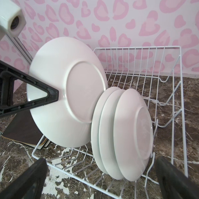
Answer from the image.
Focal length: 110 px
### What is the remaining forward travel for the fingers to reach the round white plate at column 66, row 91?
~4.0 in

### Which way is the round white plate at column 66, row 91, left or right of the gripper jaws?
left

